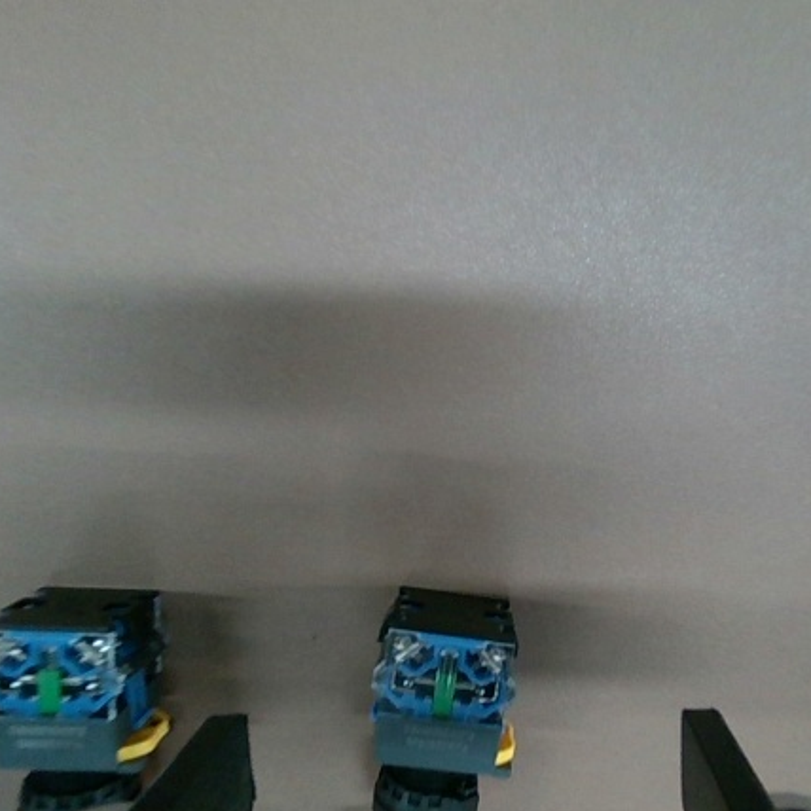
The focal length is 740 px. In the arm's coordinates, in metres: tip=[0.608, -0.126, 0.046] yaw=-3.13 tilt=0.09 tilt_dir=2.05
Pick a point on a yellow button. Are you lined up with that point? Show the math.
Yellow button: at (438, 720)
Where the gripper would land: (467, 666)
Gap right in the picture ≈ -0.007 m
Gap up in the picture ≈ -0.014 m
Picture right, in the arm's axes = (cos(yaw), sin(yaw)) = (cos(-3.13), sin(-3.13)) = (-1.000, -0.012)
Picture up, in the arm's axes = (-sin(yaw), cos(yaw)) = (0.012, -1.000)
Move = gap right * picture right + gap up * picture up = -0.007 * (-1.000, -0.012) + (-0.014) * (0.012, -1.000) = (0.007, 0.014) m
New position = tip + move = (0.608, -0.126) + (0.007, 0.014) = (0.615, -0.112) m
Distance to move = sqrt(0.007^2 + 0.014^2) = 0.016 m
Lined up (within 0.02 m)? 0.016 < 0.02, so yes
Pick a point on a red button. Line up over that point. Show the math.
Red button: at (65, 694)
Where the gripper would land: (467, 666)
Gap right in the picture ≈ -0.102 m
Gap up in the picture ≈ -0.004 m
Picture right, in the arm's axes = (cos(yaw), sin(yaw)) = (cos(-3.13), sin(-3.13)) = (-1.000, -0.012)
Picture up, in the arm's axes = (-sin(yaw), cos(yaw)) = (0.012, -1.000)
Move = gap right * picture right + gap up * picture up = -0.102 * (-1.000, -0.012) + (-0.004) * (0.012, -1.000) = (0.102, 0.005) m
New position = tip + move = (0.608, -0.126) + (0.102, 0.005) = (0.710, -0.121) m
Distance to move = sqrt(0.102^2 + 0.005^2) = 0.102 m
Lined up already (within 0.02 m)? 0.102 >= 0.02, so no
